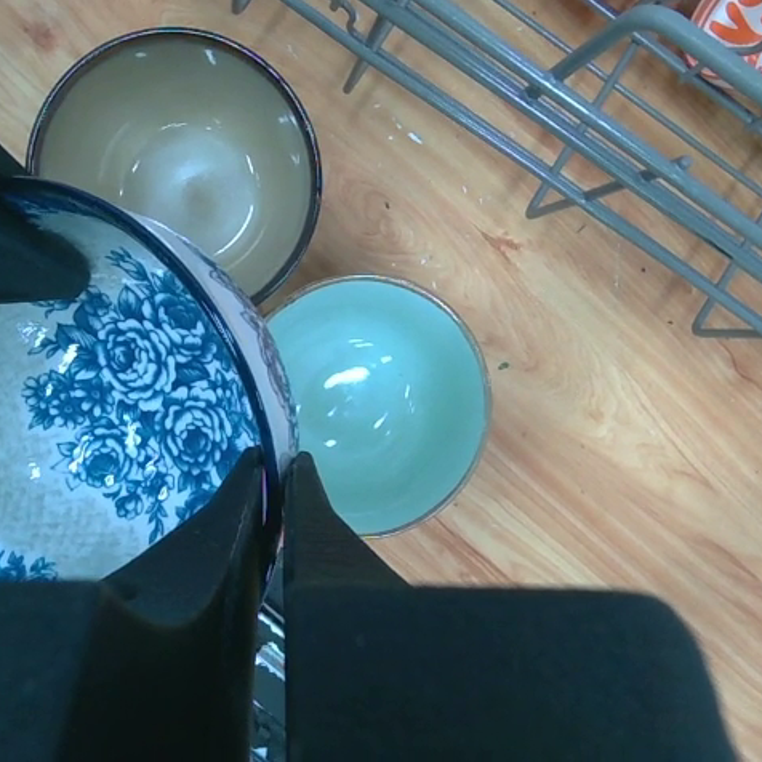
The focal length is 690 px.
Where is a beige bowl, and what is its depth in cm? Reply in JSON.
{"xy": [173, 128], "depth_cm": 29.9}
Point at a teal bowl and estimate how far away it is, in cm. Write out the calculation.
Position in the image: (380, 352)
Endpoints: (358, 277), (423, 519)
Size in the image = √((423 - 358)² + (519 - 277)²) = 251 px
True size ≈ 11.4 cm
Distance = focal length × true size / size in the image = 690 × 11.4 / 251 = 31.3 cm
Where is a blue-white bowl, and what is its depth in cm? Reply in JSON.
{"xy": [79, 409], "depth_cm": 19.8}
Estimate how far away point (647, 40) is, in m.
0.364
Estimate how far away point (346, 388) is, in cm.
34.4
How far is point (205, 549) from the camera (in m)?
0.091
